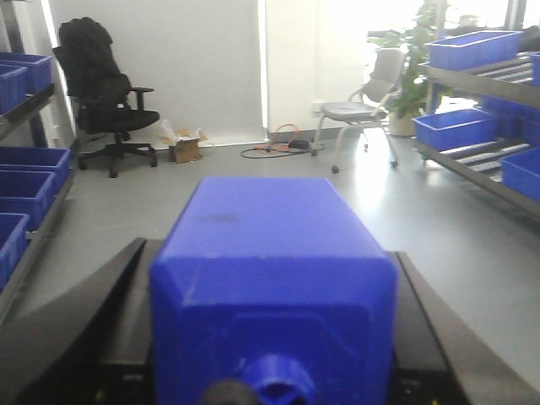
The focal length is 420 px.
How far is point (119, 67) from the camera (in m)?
3.35
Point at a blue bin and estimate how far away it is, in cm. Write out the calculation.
Location: (272, 284)
Endpoints: (150, 291), (395, 291)
Size in pixels = 395 − 150 = 245 px
Real size ≈ 4.2 cm
Distance from the camera = focal length × real size ÷ size in pixels = 420 × 4.2 ÷ 245 = 7.2 cm
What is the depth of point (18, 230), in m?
1.61
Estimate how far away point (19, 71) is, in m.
1.88
